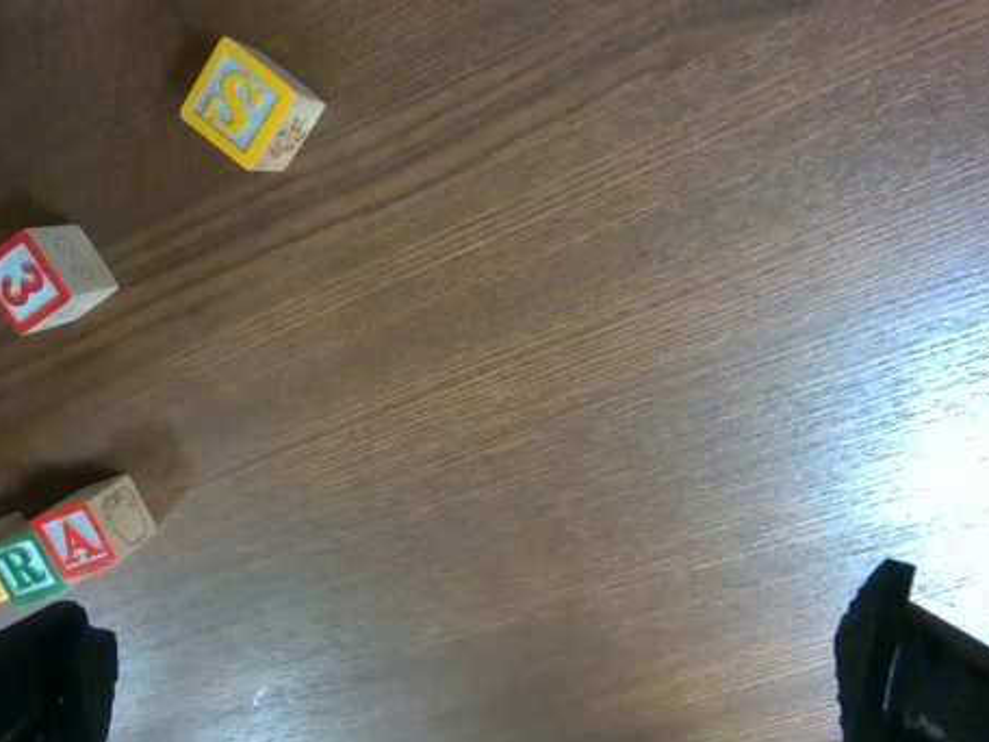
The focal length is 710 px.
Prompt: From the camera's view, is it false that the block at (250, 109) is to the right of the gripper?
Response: Yes.

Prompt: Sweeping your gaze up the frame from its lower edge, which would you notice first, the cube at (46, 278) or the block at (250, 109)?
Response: The cube.

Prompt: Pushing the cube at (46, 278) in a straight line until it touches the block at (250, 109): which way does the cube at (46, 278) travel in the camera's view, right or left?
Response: Right.

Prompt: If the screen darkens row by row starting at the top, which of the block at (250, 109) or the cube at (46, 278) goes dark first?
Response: The block.

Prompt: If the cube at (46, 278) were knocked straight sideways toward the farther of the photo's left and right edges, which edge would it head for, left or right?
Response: Right.

